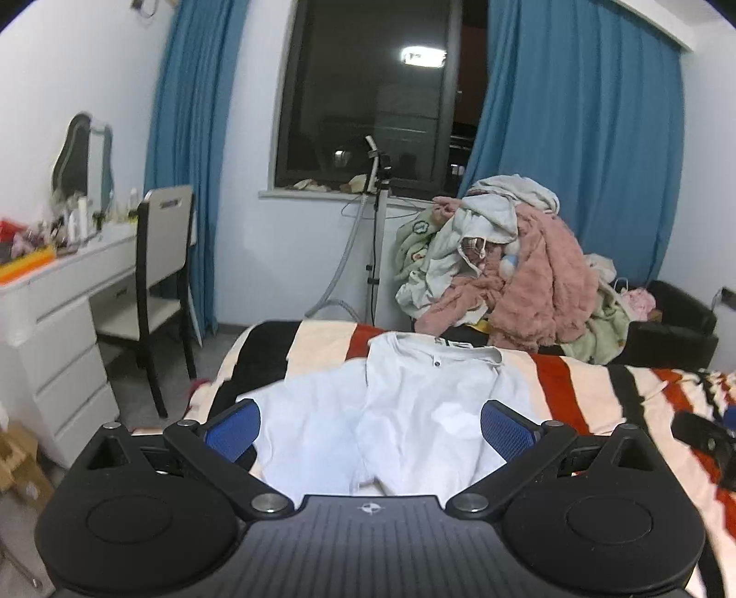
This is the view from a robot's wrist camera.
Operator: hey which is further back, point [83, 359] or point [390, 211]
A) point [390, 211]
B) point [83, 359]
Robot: A)
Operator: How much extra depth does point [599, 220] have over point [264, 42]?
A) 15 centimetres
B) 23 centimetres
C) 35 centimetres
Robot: B)
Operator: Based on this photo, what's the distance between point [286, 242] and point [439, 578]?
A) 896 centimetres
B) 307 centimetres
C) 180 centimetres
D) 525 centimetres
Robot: C)
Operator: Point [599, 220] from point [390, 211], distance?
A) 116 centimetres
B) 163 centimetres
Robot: A)
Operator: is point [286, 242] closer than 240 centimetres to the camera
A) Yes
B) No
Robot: A)
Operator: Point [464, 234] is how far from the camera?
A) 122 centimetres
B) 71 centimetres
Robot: A)
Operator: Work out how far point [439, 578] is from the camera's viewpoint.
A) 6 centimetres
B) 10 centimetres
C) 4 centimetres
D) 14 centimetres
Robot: C)
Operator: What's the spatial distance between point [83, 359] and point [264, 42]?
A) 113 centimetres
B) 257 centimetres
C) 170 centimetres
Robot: C)
